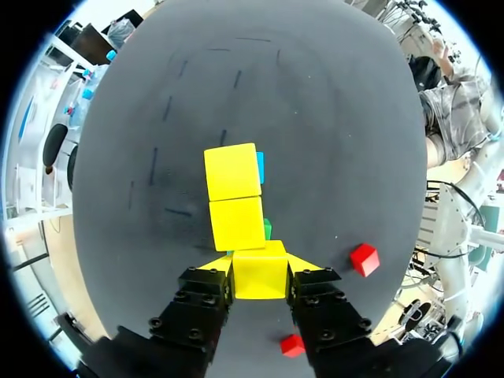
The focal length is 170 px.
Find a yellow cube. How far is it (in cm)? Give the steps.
Position in the image: (231, 168)
Edges: (229, 146), (235, 198)
Span in the image = √((235 − 229)² + (198 − 146)²) = 52 px
Actual span ≈ 3.0 cm
Depth = focal length × actual span ÷ span in the image = 170 × 3.0 ÷ 52 = 9.8 cm
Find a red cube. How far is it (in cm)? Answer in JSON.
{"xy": [365, 259], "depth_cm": 16.6}
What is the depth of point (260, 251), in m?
0.10
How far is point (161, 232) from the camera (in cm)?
17.7
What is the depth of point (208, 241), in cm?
18.2
